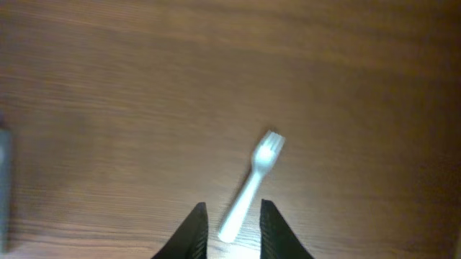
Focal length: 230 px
(1) Looking at the gripper, is the fork at (x=268, y=150) off to its left or its right?
Solution: For alignment with the fork at (x=268, y=150), the direction of travel is right.
(2) How far in front of the tool tip does the fork at (x=268, y=150) sit along the approach axis, ignoring sideways offset? Measure in mm.
Solution: The forward offset of the fork at (x=268, y=150) from the gripper's fingertips along the approach axis is 199 mm.
